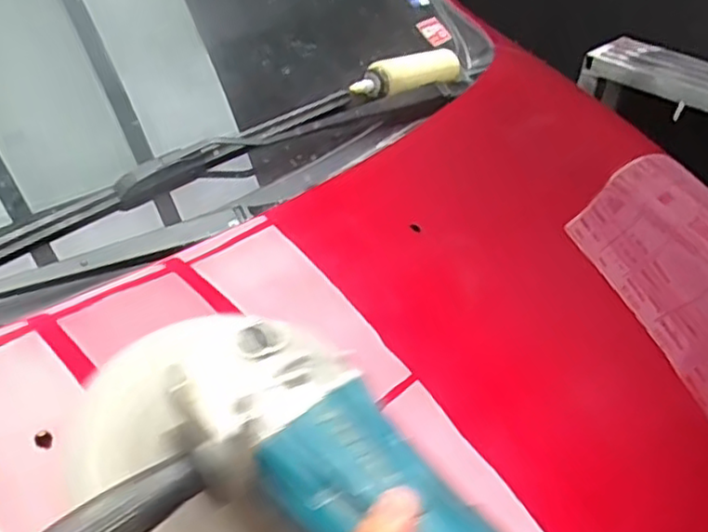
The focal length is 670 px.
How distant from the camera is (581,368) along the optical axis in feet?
5.589

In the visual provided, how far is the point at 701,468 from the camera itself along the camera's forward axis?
153.4cm

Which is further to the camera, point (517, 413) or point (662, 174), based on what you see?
point (517, 413)

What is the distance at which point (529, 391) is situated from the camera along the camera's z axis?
183.2 cm

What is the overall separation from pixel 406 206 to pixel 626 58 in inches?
36.53

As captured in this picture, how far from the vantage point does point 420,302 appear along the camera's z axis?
1.933m

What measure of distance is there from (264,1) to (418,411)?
1.332 m

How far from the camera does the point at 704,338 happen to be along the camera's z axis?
4.588ft

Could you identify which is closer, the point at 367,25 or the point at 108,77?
the point at 367,25

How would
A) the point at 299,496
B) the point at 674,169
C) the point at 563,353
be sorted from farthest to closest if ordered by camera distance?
the point at 563,353 > the point at 674,169 > the point at 299,496

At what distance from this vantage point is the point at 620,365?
1.599 meters

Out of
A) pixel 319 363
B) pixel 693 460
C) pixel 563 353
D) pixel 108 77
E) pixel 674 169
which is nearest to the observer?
pixel 319 363

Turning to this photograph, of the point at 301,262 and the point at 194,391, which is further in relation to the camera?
the point at 301,262

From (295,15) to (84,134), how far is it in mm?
1056

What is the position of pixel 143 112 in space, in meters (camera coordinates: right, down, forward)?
(-0.628, -0.459, 2.009)

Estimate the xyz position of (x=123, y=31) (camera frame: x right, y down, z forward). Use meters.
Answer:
(-0.678, -0.689, 1.975)

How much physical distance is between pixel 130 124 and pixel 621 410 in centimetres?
150.8

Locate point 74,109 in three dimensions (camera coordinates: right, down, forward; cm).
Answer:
(-74.2, -41.6, 178.7)

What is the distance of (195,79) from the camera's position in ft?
6.485

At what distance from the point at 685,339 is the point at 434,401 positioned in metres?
0.738

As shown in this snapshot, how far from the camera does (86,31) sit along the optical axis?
1.909 m

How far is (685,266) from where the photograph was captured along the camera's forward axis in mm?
1349

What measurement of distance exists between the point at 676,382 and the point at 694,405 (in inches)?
2.57
